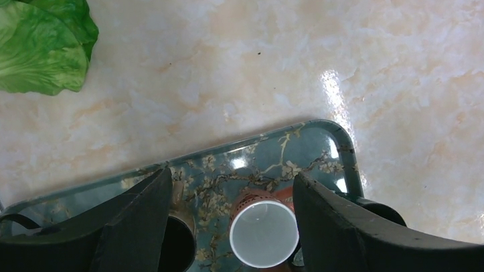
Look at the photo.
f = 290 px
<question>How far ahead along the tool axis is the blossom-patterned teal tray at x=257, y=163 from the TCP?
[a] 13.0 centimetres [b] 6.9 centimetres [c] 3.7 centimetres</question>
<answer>[a] 13.0 centimetres</answer>
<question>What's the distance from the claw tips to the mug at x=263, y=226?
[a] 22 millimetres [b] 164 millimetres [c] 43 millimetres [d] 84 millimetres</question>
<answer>[b] 164 millimetres</answer>
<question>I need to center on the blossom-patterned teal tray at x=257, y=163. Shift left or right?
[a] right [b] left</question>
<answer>[a] right</answer>
